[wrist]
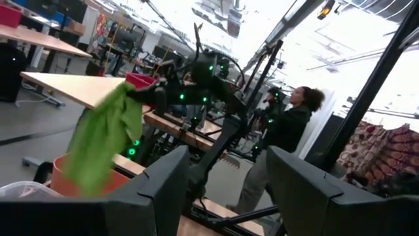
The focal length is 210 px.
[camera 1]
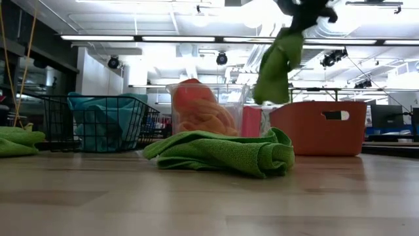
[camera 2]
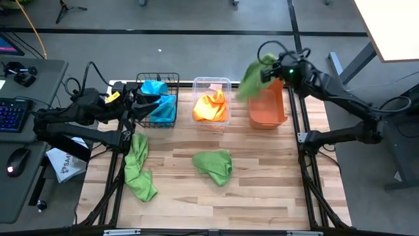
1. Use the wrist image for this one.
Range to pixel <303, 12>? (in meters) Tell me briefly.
Approximately 2.20 m.
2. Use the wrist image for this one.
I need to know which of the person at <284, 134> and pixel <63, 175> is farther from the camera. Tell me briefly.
The person at <284, 134> lies farther out.
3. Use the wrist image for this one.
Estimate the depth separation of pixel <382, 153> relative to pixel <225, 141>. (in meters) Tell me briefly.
That's about 1.69 m.
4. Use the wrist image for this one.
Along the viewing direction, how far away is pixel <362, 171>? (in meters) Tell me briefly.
The depth is 2.64 m.
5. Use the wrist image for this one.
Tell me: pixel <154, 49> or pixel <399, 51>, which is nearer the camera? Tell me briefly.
That's pixel <399, 51>.
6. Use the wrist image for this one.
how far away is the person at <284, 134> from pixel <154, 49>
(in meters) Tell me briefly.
4.14 m
